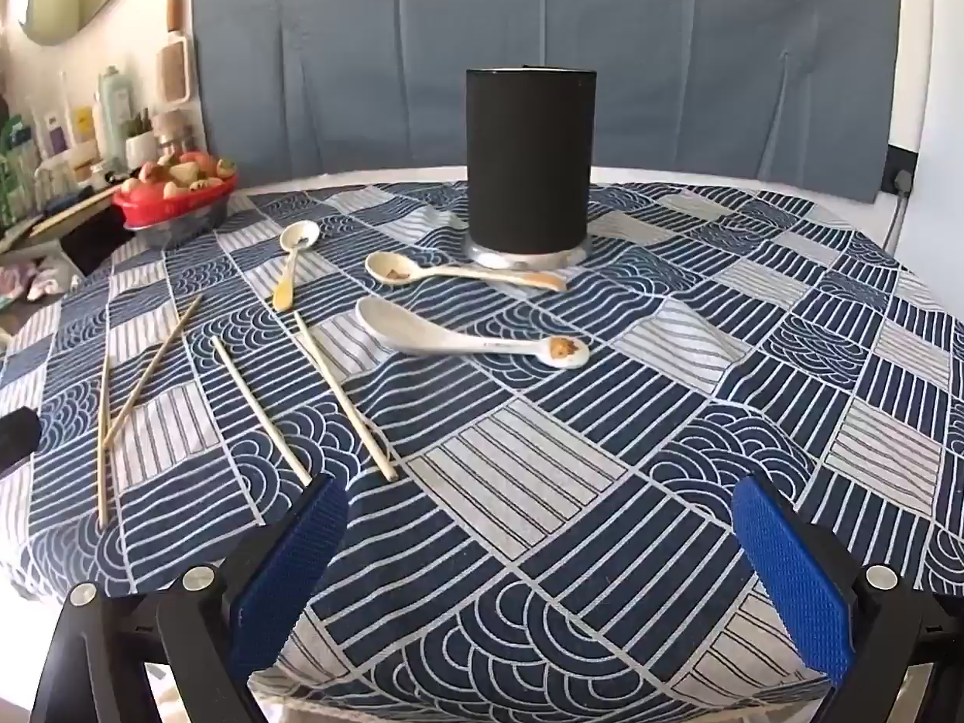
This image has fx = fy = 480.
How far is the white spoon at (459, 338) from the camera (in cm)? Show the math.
Physical size ≈ 13.3 cm
Edges: (358, 318), (583, 364)
Size in pixels = √((583 - 358)² + (364 - 318)²) = 230 px
Depth = focal length · physical size / size in pixels = 480 · 13.3 / 230 = 27.8 cm
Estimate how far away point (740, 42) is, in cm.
54.0
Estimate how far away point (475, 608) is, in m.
0.153
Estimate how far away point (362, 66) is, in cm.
57.4
